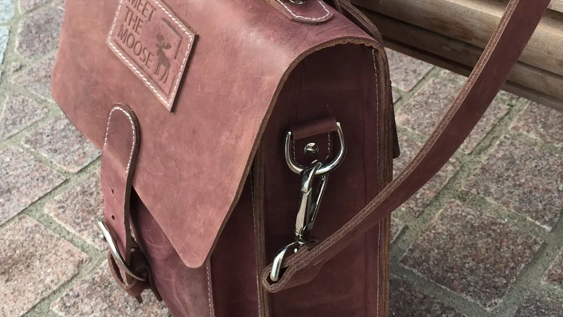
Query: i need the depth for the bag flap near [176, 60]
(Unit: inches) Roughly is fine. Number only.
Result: 27
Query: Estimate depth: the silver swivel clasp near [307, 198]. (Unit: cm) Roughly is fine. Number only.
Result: 67
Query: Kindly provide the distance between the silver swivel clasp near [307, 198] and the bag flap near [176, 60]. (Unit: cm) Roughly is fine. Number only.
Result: 11
